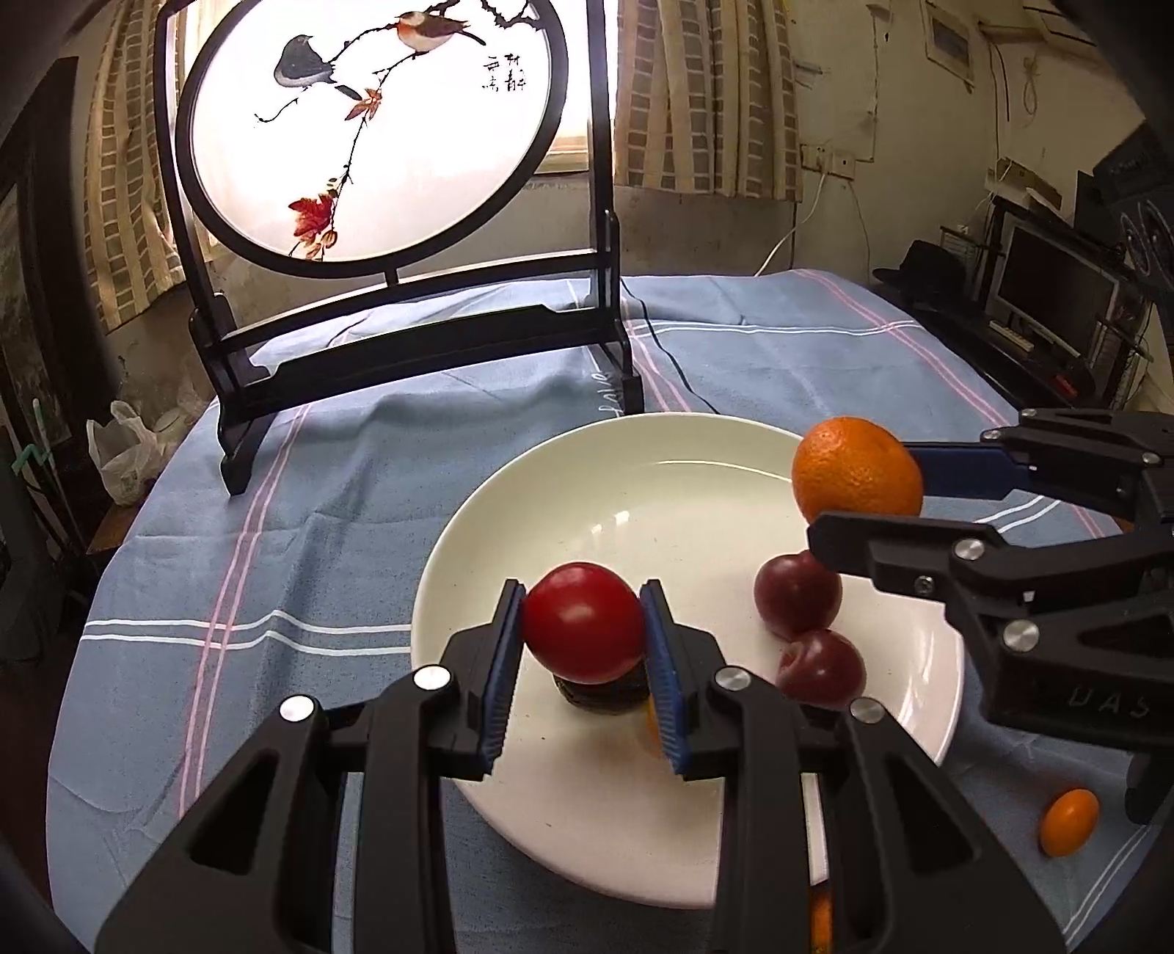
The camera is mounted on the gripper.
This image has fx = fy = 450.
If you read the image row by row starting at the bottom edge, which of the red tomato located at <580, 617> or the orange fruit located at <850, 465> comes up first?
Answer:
the red tomato
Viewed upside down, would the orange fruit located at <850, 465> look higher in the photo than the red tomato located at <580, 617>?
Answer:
no
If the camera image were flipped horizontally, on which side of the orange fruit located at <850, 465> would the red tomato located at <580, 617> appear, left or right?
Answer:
right
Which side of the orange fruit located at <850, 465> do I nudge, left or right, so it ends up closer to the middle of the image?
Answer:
right
